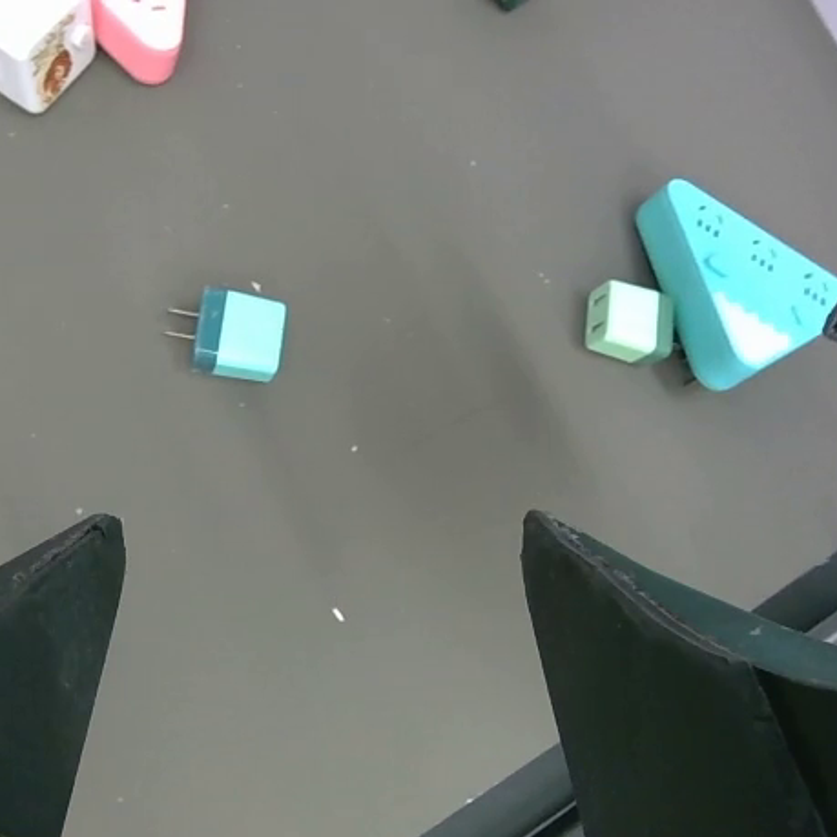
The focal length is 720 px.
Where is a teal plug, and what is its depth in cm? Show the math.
Pixel: (239, 323)
Edge pixels: (217, 374), (231, 291)
Size in pixels = sqrt((231 - 217)^2 + (374 - 291)^2) = 84 px
Actual size ≈ 4.4 cm
Distance from the camera = focal length * actual size / size in pixels = 720 * 4.4 / 84 = 37.7 cm
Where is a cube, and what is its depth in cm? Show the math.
Pixel: (628, 318)
Edge pixels: (586, 321), (671, 321)
Size in pixels = 671 - 586 = 85 px
Actual size ≈ 5.0 cm
Distance from the camera = focal length * actual size / size in pixels = 720 * 5.0 / 85 = 42.4 cm
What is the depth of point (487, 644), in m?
0.391
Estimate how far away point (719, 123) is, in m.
0.509
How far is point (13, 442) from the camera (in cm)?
35.7
